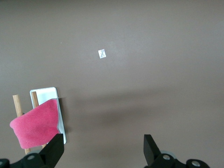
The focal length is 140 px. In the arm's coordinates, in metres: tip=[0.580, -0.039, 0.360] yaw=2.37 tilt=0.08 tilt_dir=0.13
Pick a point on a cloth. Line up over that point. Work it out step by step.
Cloth: at (35, 127)
Going straight down, the gripper lands at: (115, 86)
Gap right in the image: about -0.254 m
Gap up in the image: about -0.110 m
Image right, in the arm's axes = (cos(yaw), sin(yaw)) = (cos(2.37), sin(2.37)) = (-0.717, 0.697)
Image up, in the arm's axes = (-sin(yaw), cos(yaw)) = (-0.697, -0.717)
Move = gap right * image right + gap up * image up = -0.254 * (-0.717, 0.697) + (-0.110) * (-0.697, -0.717) = (0.259, -0.098) m
Goal = tip + move = (0.580, -0.039) + (0.259, -0.098) = (0.839, -0.137) m
Length of the move = sqrt(0.259^2 + (-0.098)^2) = 0.277 m
Already lined up (within 0.02 m)? 0.277 >= 0.02, so no
